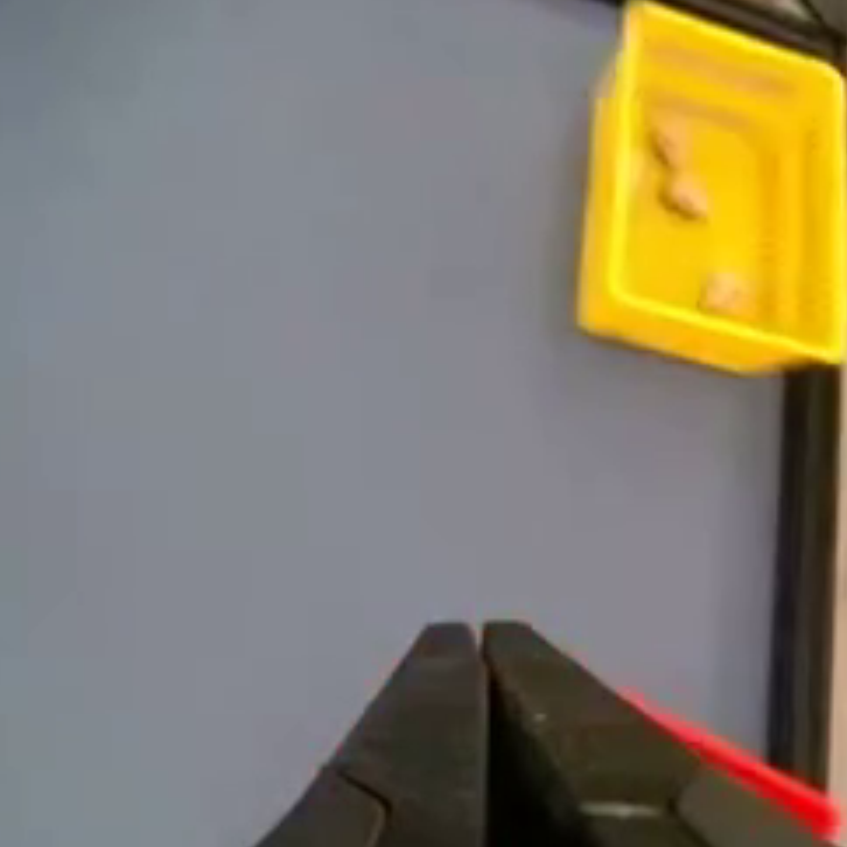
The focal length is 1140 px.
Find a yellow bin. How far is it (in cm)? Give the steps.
Location: (719, 229)
Edge pixels: (706, 363), (740, 36)
Size in the image = √((740 - 706)² + (363 - 36)²) = 329 px
Physical size ≈ 15.6 cm
Distance = focal length · physical size / size in the image = 1140 · 15.6 / 329 = 54.1 cm
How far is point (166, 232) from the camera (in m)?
0.471
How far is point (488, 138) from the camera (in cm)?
52.9
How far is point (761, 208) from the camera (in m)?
0.553
